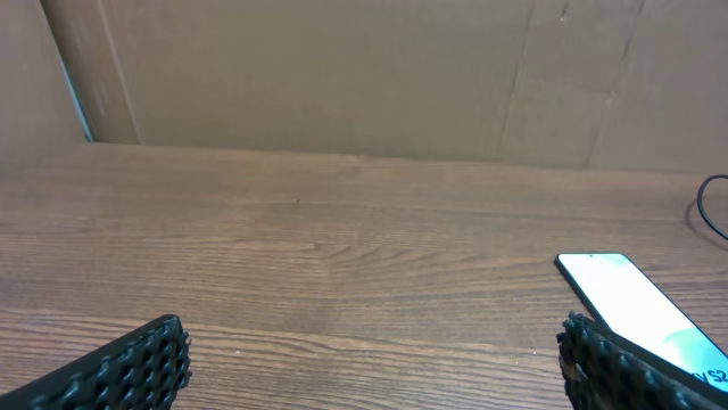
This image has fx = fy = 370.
side offset from the jaws to the phone (cm)	right: 23.5
approach-axis distance from the jaw tips to the phone (cm)	18.8
